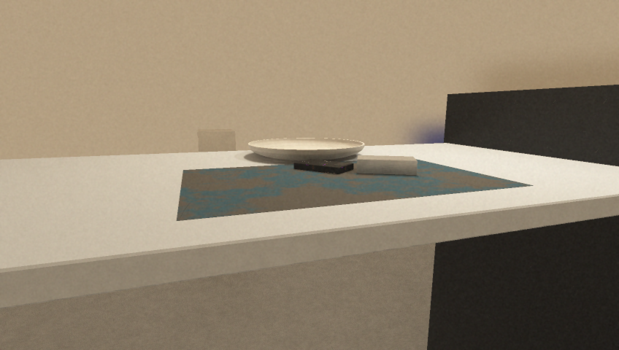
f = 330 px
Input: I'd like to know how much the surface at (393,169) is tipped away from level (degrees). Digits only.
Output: 90
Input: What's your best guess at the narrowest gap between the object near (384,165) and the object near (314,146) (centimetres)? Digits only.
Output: 6.8
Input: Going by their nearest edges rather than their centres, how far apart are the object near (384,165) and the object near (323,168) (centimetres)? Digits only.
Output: 0.7
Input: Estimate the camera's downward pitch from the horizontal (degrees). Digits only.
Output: 11
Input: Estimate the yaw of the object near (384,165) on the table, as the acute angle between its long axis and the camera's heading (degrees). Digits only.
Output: 81
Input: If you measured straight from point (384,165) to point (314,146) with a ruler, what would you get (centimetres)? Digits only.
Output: 36.2
